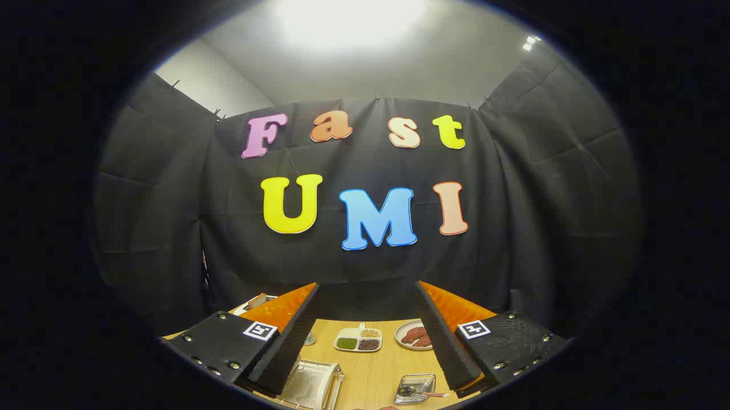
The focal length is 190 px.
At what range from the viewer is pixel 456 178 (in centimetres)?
85.6

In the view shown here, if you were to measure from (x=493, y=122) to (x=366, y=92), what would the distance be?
1406 mm

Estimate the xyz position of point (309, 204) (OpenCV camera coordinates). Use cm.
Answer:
(-26.2, -4.3, 78.1)

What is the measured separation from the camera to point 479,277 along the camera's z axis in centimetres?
79.1

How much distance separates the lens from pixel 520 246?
69.5 centimetres

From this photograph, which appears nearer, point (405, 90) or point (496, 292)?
point (496, 292)

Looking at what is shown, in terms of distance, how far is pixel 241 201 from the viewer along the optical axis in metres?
0.742

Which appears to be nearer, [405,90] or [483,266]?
[483,266]

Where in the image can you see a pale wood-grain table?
(376,372)

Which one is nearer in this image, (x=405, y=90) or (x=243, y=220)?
(x=243, y=220)

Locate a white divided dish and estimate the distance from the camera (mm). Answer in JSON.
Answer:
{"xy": [359, 339], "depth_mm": 492}

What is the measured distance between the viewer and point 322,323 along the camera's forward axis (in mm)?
615

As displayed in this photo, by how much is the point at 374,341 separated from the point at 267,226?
0.694 m

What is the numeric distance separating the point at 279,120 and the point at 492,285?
4.999 feet

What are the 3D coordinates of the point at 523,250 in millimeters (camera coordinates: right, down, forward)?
(769, 219, 676)

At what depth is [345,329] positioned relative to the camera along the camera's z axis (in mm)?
557

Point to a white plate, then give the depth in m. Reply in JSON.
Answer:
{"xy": [414, 334], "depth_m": 0.496}

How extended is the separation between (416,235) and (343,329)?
55.2 centimetres

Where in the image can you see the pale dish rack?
(312, 384)

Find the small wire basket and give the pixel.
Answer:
(415, 389)

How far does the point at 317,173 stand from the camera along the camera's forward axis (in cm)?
79.9

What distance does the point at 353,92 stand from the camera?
160.1 centimetres

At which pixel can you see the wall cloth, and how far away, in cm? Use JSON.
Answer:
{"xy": [524, 199], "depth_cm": 69.9}
